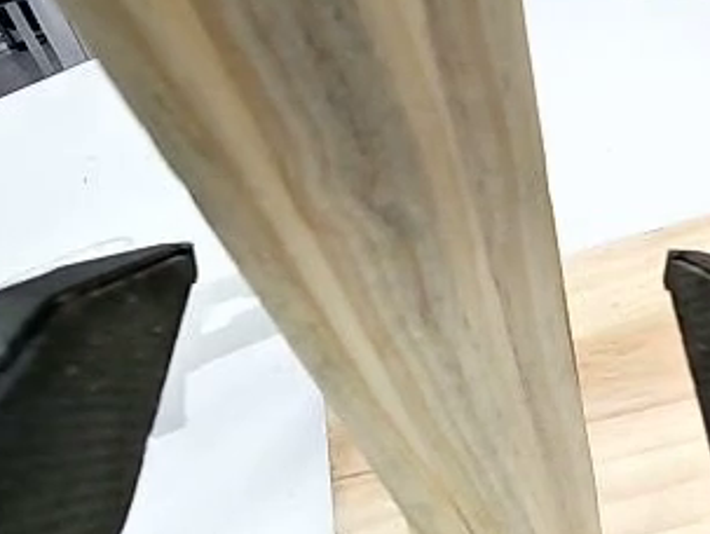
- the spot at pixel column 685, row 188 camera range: 308 millimeters
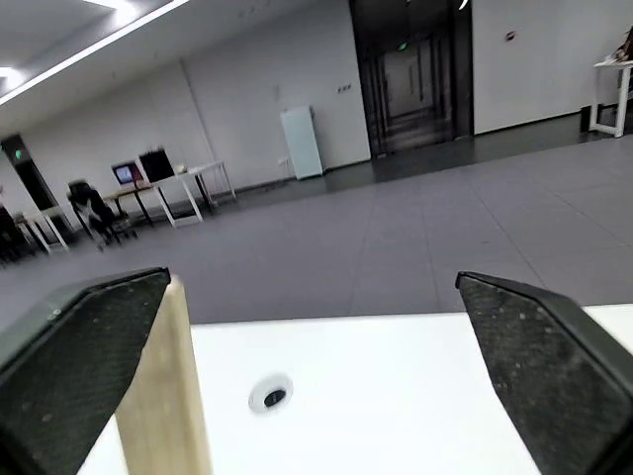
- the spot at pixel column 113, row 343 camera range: 72 millimeters
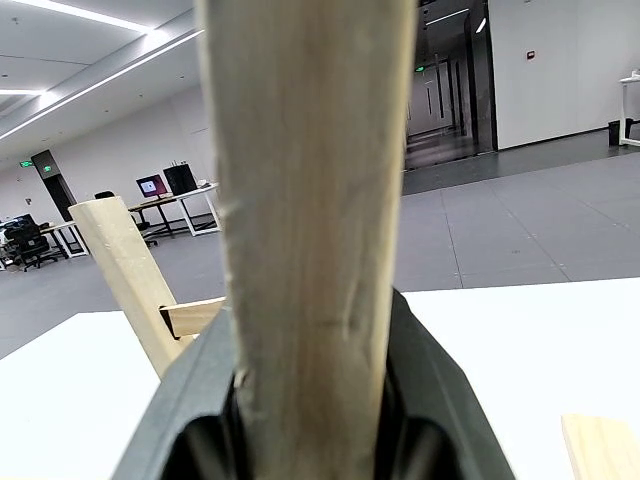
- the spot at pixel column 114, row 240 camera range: 226 millimeters
